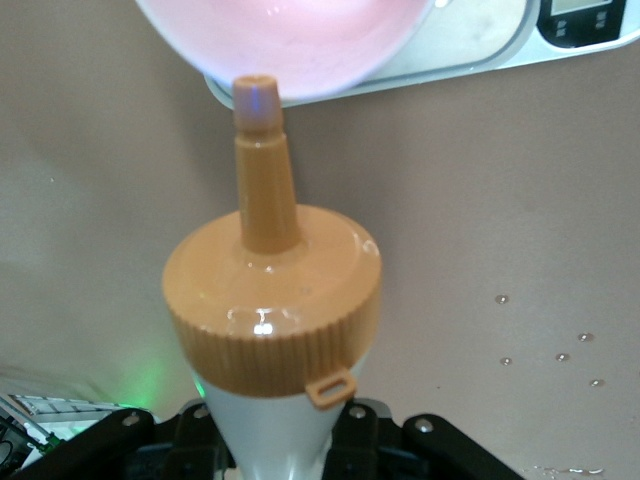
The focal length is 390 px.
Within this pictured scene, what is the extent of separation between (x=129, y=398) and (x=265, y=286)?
19.12 inches

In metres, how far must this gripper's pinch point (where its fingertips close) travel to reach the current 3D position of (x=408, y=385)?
0.219

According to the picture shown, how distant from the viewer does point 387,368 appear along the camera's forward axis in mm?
343

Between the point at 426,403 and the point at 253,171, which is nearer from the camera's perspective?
the point at 253,171

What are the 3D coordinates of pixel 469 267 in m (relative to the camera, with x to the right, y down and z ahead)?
(0.101, 0.018, 0.265)

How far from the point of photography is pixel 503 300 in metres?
0.278

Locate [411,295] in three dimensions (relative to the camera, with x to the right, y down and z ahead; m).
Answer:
(0.066, 0.040, 0.289)

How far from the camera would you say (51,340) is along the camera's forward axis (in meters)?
0.425

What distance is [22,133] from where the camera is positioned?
0.886ft

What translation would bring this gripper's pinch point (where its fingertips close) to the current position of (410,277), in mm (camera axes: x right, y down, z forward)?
(74, -34, 115)

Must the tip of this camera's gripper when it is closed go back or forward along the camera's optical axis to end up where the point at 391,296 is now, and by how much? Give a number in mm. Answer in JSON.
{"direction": "forward", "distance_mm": 130}

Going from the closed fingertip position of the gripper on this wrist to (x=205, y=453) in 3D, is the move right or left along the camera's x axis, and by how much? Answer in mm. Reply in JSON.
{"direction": "left", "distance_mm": 17}

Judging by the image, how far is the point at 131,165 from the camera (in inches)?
10.58

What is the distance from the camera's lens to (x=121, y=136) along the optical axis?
257 millimetres

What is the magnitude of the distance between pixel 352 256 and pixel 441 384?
0.981 ft

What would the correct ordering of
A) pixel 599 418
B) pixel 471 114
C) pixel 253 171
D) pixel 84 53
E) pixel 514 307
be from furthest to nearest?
1. pixel 599 418
2. pixel 514 307
3. pixel 84 53
4. pixel 471 114
5. pixel 253 171

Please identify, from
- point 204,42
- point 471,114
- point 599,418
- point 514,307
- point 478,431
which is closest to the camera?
point 204,42

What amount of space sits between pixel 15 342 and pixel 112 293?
195 mm

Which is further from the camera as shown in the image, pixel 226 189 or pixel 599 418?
pixel 599 418

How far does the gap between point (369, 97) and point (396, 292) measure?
14.4cm

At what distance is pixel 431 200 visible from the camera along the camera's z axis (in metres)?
0.241

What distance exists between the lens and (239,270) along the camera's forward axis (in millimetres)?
84

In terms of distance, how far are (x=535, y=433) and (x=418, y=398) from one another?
113 mm

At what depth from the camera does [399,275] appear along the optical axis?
28.0cm

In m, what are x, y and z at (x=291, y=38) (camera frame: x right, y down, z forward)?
(-0.011, -0.071, 0.134)

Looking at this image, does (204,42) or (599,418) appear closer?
(204,42)

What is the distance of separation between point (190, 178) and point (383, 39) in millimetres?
186
